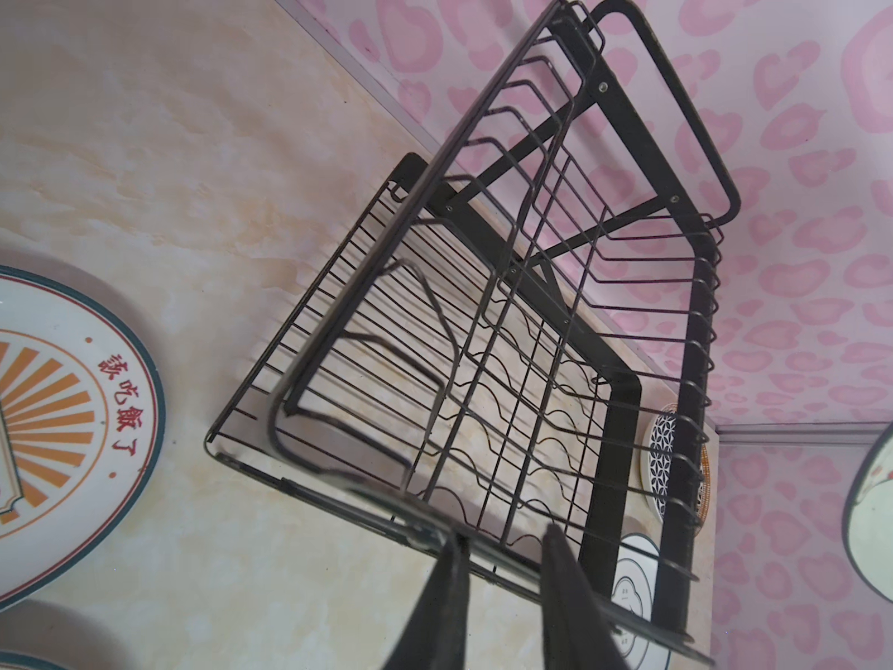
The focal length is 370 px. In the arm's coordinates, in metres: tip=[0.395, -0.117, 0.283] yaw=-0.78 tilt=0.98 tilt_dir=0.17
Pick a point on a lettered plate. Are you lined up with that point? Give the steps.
Lettered plate: at (71, 389)
Going straight down, the gripper lands at: (445, 529)
Offset right in the picture ≈ -0.121 m
Offset up in the picture ≈ 0.056 m
Picture right, in the arm's axes = (cos(yaw), sin(yaw)) = (cos(-0.78), sin(-0.78)) = (0.711, -0.703)
Picture up, in the arm's axes = (-sin(yaw), cos(yaw)) = (0.703, 0.711)
Move = offset right × picture right + offset up × picture up = -0.121 × (0.711, -0.703) + 0.056 × (0.703, 0.711) = (-0.047, 0.125) m
New position = tip + move = (0.395, -0.117) + (-0.047, 0.125) = (0.348, 0.008) m
Length of the move = √((-0.047)² + 0.125²) = 0.134 m
Lined up (within 0.02 m)? 0.134 ≥ 0.02, so no
